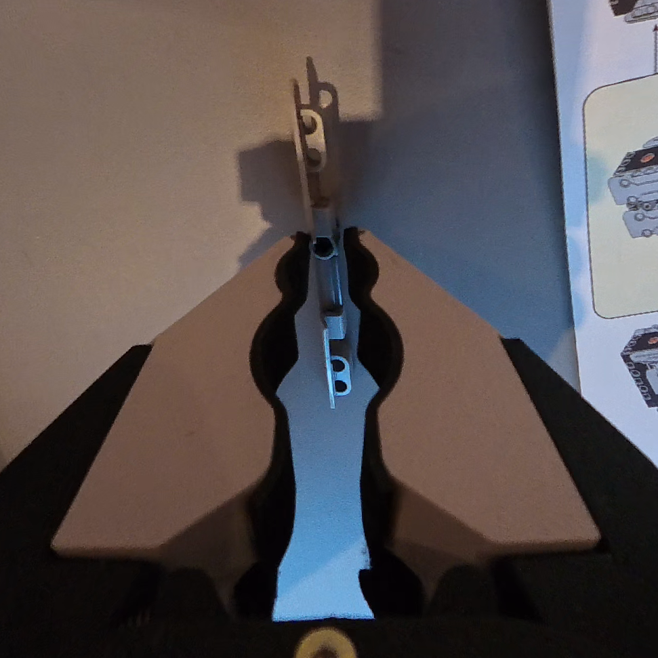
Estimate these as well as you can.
What's the camera depth reading for the spot at <184, 26>? Measure in millimetres.
Answer: 138mm.
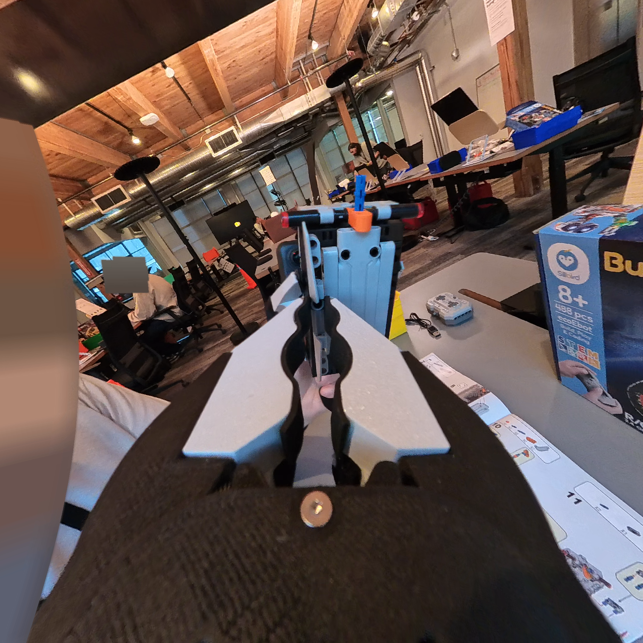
What's the camera depth reading for the spot at <79, 101>? Measure in millimetres.
Answer: 2122mm.
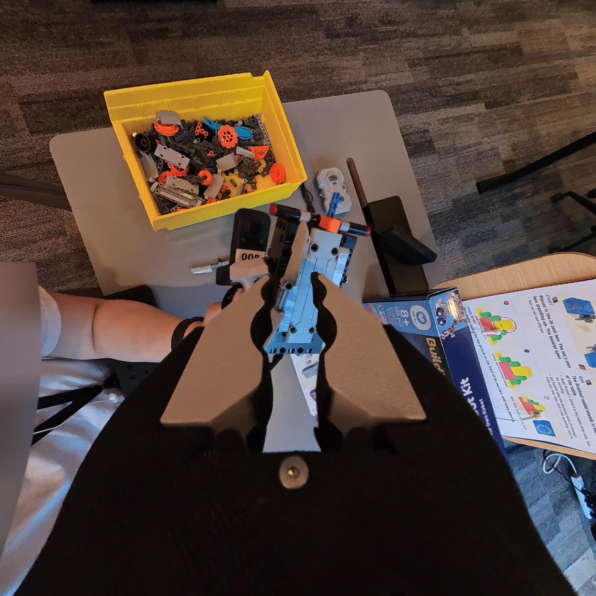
What's the camera depth reading for the spot at <128, 514>? Measure in millimetres.
Answer: 45mm.
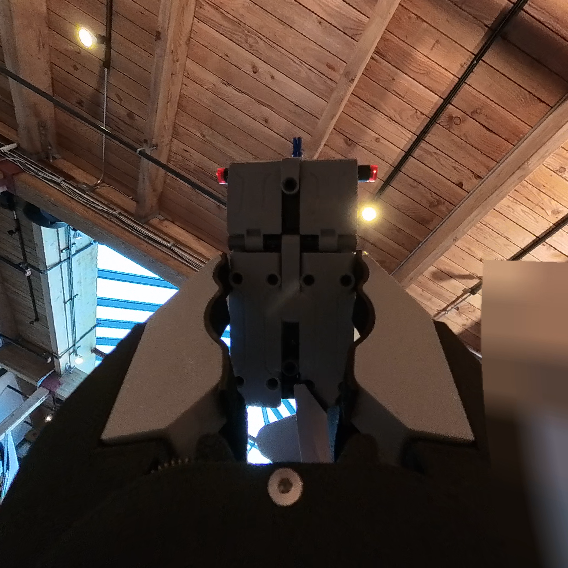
What's the camera depth reading for the spot at <219, 124>? Measure in millimetres.
Answer: 2522mm.
